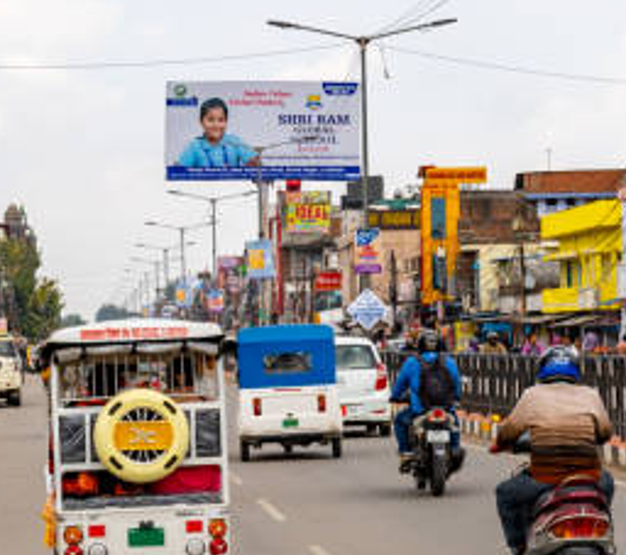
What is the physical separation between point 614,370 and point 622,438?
3.72 ft

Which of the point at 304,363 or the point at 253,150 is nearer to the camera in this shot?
the point at 304,363

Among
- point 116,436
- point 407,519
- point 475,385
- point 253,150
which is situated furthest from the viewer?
point 253,150

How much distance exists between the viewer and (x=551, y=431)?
11431 mm

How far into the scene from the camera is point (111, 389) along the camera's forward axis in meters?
12.2

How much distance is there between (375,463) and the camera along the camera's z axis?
27.6m

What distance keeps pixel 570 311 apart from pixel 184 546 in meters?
63.6

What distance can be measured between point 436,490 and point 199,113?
124 ft

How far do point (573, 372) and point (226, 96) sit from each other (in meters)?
46.5

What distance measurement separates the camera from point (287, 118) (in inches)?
2292

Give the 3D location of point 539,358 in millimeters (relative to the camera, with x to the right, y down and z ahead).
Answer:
(4433, 1602, 35962)

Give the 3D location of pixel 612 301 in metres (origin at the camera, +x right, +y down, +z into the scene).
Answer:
(11.26, 0.96, 69.41)

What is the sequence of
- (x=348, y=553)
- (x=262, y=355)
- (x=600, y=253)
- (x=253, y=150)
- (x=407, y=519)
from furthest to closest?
1. (x=600, y=253)
2. (x=253, y=150)
3. (x=262, y=355)
4. (x=407, y=519)
5. (x=348, y=553)

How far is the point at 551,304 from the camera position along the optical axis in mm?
76313

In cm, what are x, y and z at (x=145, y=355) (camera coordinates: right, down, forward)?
(-113, 53, 1212)

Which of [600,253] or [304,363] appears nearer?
[304,363]

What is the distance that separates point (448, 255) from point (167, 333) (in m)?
45.1

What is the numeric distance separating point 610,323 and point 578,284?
265 inches

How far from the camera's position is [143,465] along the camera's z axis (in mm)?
11332

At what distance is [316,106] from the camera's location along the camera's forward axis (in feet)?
191

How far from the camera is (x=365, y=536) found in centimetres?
1722

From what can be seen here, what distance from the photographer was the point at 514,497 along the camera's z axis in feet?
38.9

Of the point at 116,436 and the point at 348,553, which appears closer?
the point at 116,436
